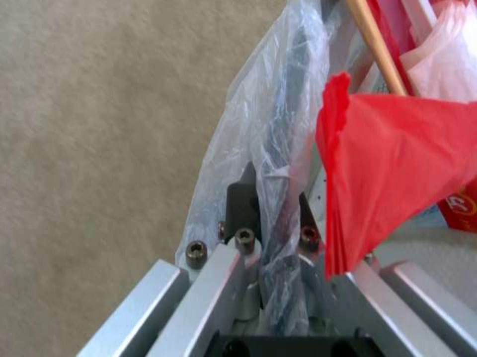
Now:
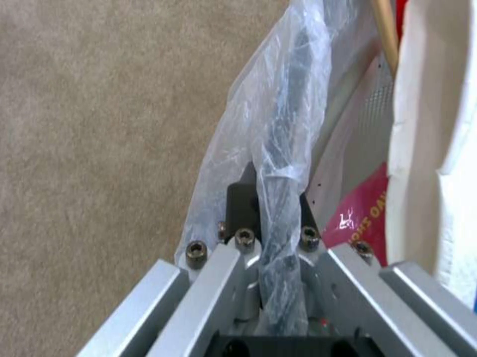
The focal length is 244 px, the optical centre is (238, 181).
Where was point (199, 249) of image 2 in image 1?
on the gripper
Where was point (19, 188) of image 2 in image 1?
[184, 193]
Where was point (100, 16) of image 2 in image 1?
[218, 17]
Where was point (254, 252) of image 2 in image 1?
moved
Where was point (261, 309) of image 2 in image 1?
moved
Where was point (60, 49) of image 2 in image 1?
[190, 53]
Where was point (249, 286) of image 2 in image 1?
moved
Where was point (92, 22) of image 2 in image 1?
[212, 23]
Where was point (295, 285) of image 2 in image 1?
moved
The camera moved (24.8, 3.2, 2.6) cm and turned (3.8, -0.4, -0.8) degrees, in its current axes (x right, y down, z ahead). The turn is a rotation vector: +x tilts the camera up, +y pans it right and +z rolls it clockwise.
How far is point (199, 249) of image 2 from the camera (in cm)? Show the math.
Same point in image 1: it moves with the camera, so can't triangulate
Estimated depth ≈ 9.6 cm
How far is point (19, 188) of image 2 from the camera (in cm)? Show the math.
Same point in image 1: (184, 193)
Lens distortion: small
Without the rotation = (184, 193) rotated by (-3.8, 0.4, 0.8) degrees = (185, 209)
Disparity in x = 185 - 19 = 166 px
Pixels from centre = 185 - 238 = -53 px
Depth = (focal length × move right - pixels from centre × move ahead) / disparity = (244 × 24.8 - (-53) × 2.6) / 166 = (6051.2 - (-137.8)) / 166 = 6189 / 166 = 37.3 cm
